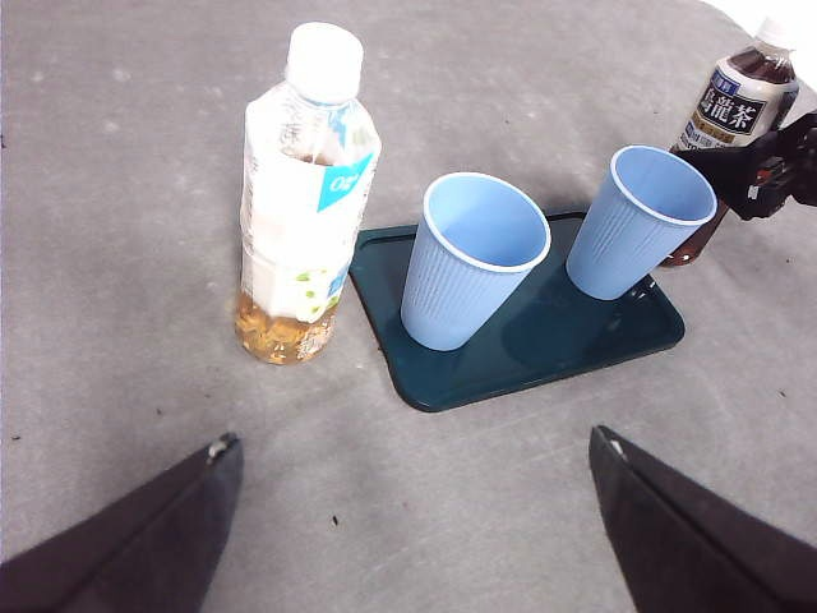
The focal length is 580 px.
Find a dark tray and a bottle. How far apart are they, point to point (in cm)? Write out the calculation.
Dark tray: at (552, 332), depth ≈ 45.5 cm
Bottle: at (310, 137), depth ≈ 25.3 cm
Offset across the image ≈ 17.9 cm
Depth offset = 45.5 - 25.3 = 20.2 cm
Straight-line distance = sqrt(offset across the image^2 + depth offset^2) = sqrt(17.9^2 + 20.2^2) = 27.0 cm
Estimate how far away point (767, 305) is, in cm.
55.4
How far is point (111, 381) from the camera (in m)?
0.347
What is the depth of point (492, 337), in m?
0.435
